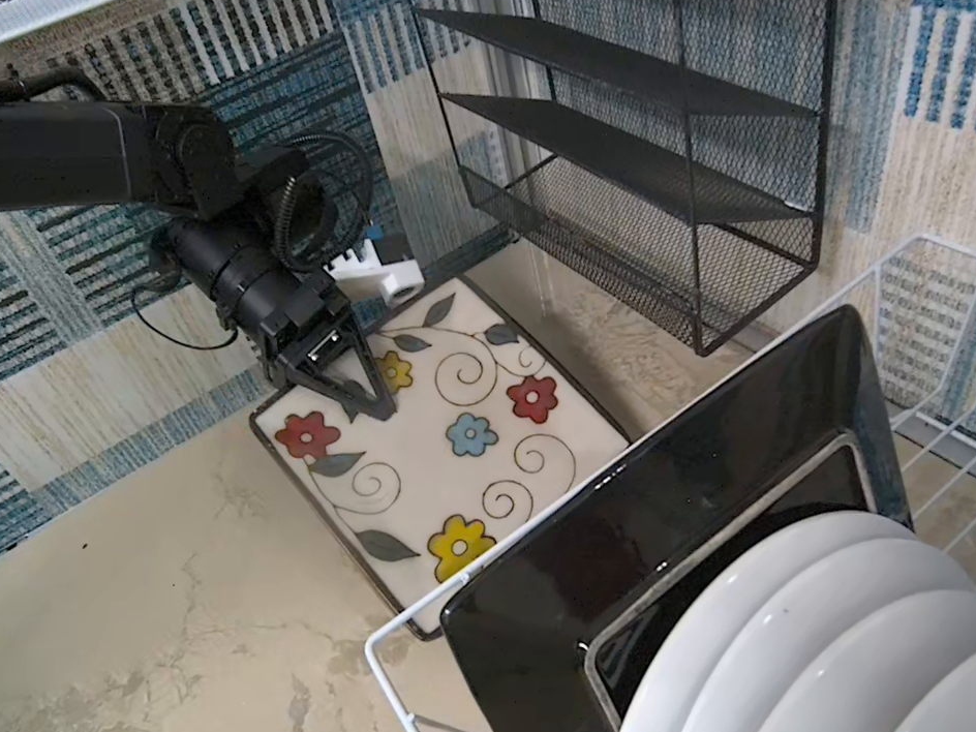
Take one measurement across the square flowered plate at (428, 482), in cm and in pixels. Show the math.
True span ≈ 22.0 cm
Opposite edges: (323, 515), (545, 352)
Apparent span = sqrt((545 - 323)^2 + (515 - 352)^2) = 275 px
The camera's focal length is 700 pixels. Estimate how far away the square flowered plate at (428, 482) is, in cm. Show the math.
Distance from the camera = focal length * true span / apparent span = 700 * 22.0 / 275 = 56.0 cm
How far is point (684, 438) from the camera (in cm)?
26.1
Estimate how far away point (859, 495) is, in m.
0.286
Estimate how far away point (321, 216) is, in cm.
55.7
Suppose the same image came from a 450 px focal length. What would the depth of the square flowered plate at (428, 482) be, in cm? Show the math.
Distance from the camera = focal length * true span / apparent span = 450 * 22.0 / 275 = 36.0 cm
